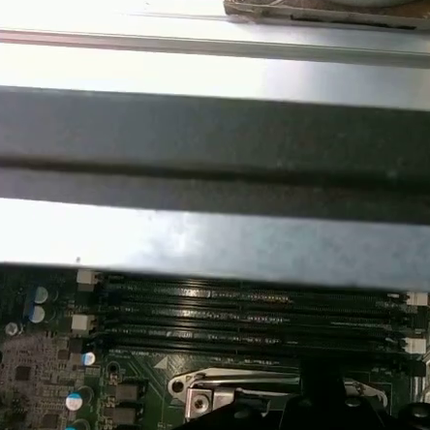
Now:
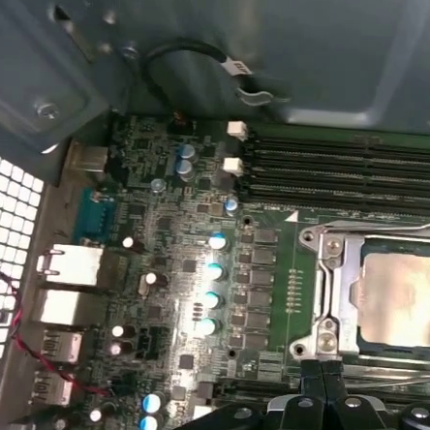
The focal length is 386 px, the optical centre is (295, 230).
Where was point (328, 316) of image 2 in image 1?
out of view
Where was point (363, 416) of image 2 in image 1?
on the gripper
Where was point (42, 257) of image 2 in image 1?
out of view
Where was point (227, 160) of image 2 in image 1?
[75, 317]
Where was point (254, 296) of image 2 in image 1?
out of view
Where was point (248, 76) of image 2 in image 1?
hidden
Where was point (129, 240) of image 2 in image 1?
out of view
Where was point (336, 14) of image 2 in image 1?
hidden
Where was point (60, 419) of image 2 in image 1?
out of view
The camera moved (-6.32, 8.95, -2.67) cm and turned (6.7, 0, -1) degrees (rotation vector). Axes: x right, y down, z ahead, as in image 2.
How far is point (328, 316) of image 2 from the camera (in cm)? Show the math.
Same point in image 1: out of view, so can't triangulate
Depth ~ 18.5 cm
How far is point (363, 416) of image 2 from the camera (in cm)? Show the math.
Same point in image 1: it moves with the camera, so can't triangulate
Depth ~ 10.7 cm
